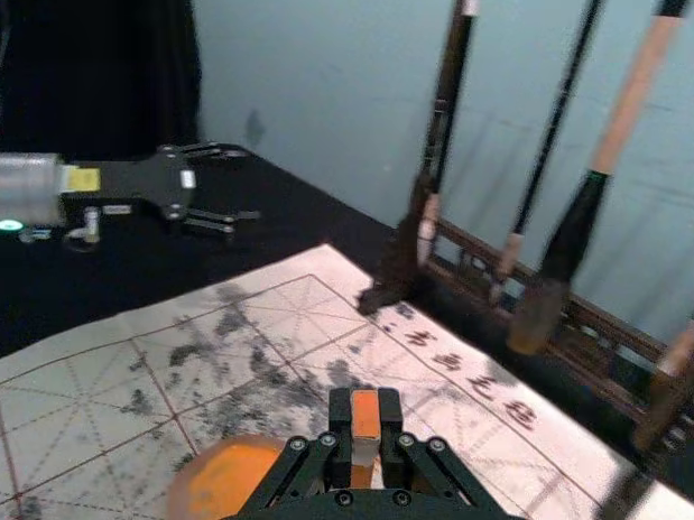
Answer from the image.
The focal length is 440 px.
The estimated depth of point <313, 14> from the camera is 0.607 metres.
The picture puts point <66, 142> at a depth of 0.817 metres.
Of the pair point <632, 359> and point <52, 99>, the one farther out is point <52, 99>.
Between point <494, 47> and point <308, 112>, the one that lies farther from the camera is point <308, 112>.
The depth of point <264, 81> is 0.739 metres.
